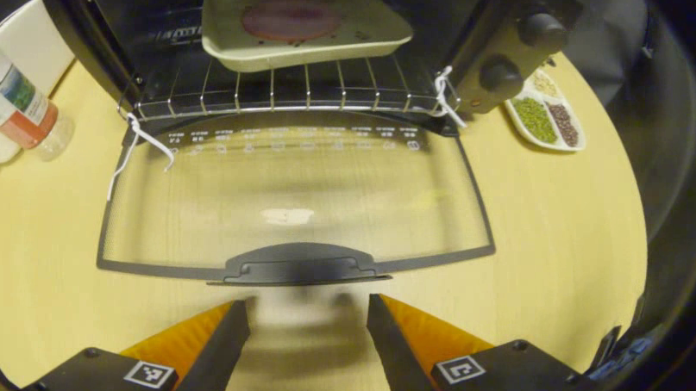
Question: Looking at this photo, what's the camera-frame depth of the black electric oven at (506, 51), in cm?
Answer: 15.1

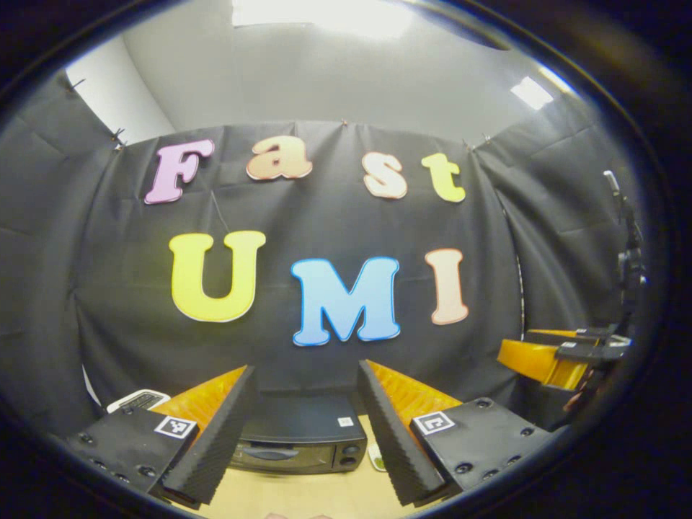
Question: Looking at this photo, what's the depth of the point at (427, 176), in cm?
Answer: 100.1

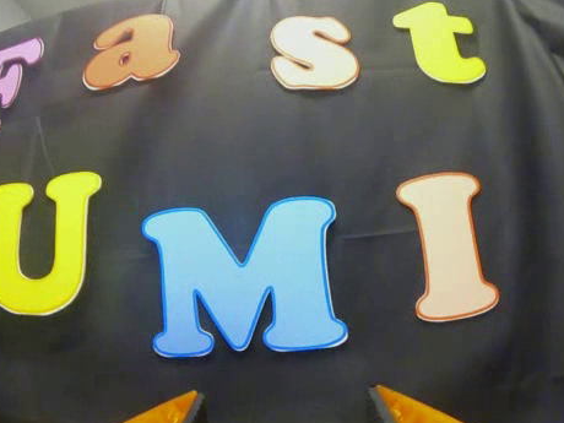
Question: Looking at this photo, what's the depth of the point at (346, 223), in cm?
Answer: 66.7

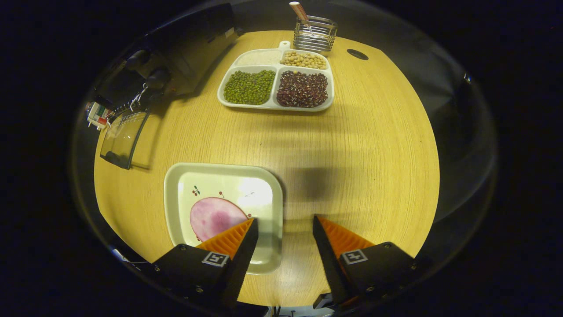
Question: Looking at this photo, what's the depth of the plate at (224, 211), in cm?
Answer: 13.7

